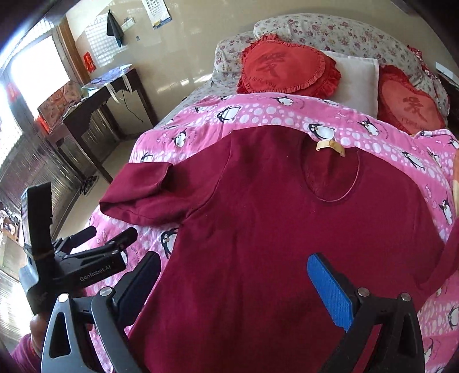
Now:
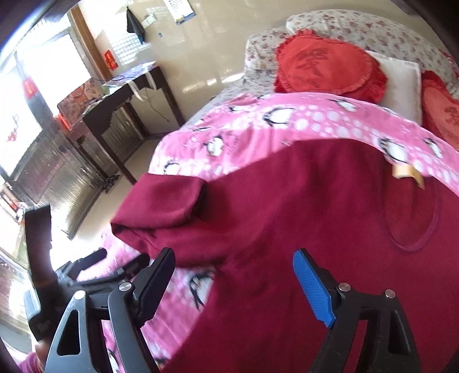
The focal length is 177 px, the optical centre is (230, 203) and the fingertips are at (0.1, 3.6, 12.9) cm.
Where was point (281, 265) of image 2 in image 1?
[225, 216]
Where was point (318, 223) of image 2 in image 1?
[250, 185]
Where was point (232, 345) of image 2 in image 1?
[192, 279]
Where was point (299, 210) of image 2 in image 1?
[236, 177]
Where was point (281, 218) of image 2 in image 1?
[223, 184]
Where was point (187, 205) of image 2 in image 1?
[159, 181]
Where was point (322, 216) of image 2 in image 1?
[253, 180]
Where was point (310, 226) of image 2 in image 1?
[244, 188]
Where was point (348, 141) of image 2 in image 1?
[274, 126]
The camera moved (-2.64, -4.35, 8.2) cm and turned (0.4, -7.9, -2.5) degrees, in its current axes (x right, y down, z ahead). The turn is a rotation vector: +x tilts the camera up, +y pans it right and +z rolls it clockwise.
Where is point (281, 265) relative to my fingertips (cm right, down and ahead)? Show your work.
Same point in image 1: (225, 216)
Lens distortion: too large to triangulate
Estimated depth ≈ 16.9 cm
Right of the camera ≈ 5.2 cm
Down from the camera ≈ 6.3 cm
Offset = (right, down, depth) − fingertips = (5.2, 6.3, 16.9) − (0.1, 3.6, 12.9) = (5.1, 2.7, 4.0) cm
Would the fingertips close on that exact spot? no
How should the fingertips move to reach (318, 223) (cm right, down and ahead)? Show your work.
Same point in image 1: (250, 185)
Lens distortion: too large to triangulate
Estimated depth ≈ 16.7 cm
Right of the camera ≈ 9.1 cm
Down from the camera ≈ 2.0 cm
Offset = (right, down, depth) − fingertips = (9.1, 2.0, 16.7) − (0.1, 3.6, 12.9) = (9.0, -1.6, 3.8) cm
Would the fingertips close on that exact spot? no
